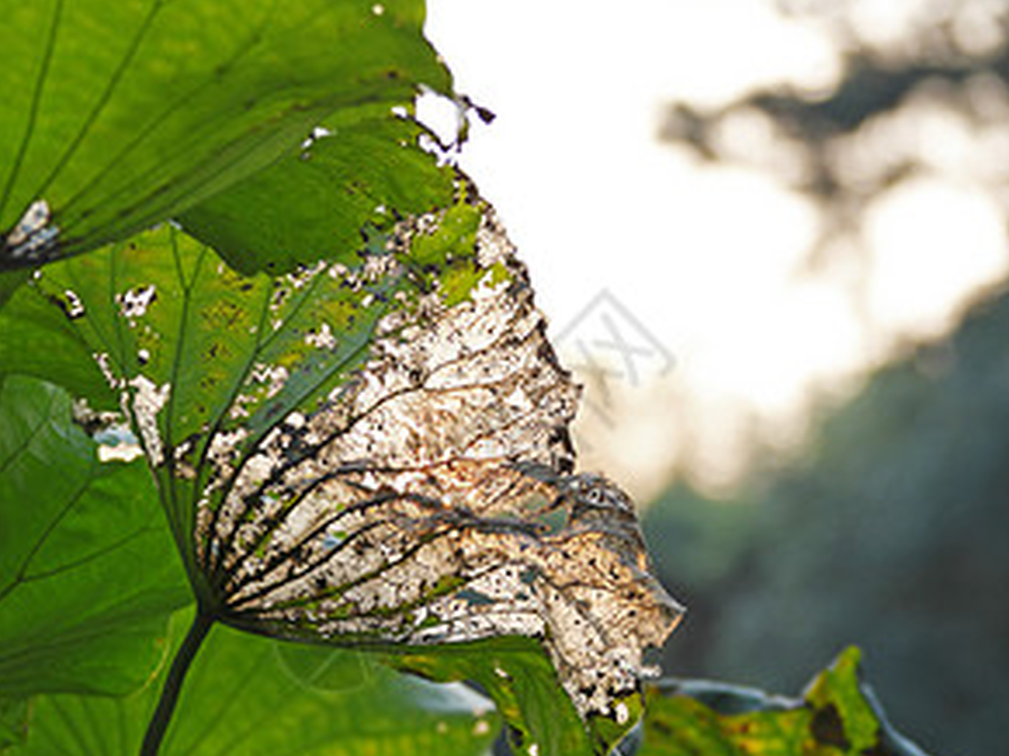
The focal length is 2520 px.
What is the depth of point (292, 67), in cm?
110.0
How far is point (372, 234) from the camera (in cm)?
126.1
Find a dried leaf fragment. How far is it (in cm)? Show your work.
Pixel: (393, 456)
Edge pixels: (74, 289), (663, 636)
Span in pixels = √((663 − 74)² + (636 − 289)²) = 684 px
True span ≈ 34.4 cm
Distance from the camera = focal length × true span / span in pixels = 2520 × 34.4 / 684 = 126.7 cm
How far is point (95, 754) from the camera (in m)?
1.837
